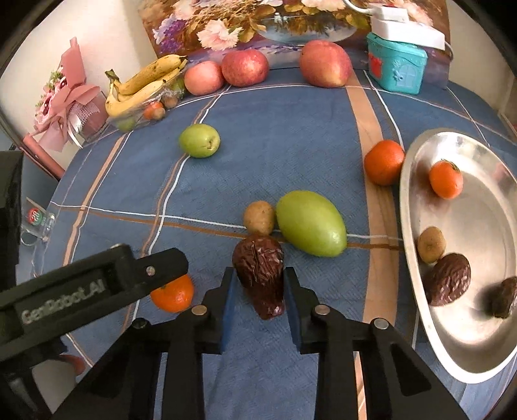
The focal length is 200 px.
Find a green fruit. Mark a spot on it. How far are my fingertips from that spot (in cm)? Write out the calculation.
Where the fingertips would meet: at (259, 276), depth ≈ 12.9 cm
Green fruit: at (309, 220), depth ≈ 11.6 cm
Ahead = object depth - fingertip depth = 11.6 - 12.9 = -1.3 cm
Right of the fingertips ≈ 3.0 cm
Down from the fingertips ≈ -3.7 cm
Straight-line distance = √(ahead² + right² + down²) = √((-1.3)² + 3.0² + (-3.7)²) = 4.9 cm
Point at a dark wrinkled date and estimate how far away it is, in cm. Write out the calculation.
Location: (257, 258)
Opposite edges: (242, 285), (283, 267)
Size in the image = √((283 - 242)² + (285 - 267)²) = 45 px
Physical size ≈ 2.7 cm
Depth = focal length · physical size / size in the image = 200 · 2.7 / 45 = 12.0 cm
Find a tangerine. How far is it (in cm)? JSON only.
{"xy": [385, 159], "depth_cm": 11.9}
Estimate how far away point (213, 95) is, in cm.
26.9
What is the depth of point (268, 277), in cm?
11.1
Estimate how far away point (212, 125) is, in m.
0.23
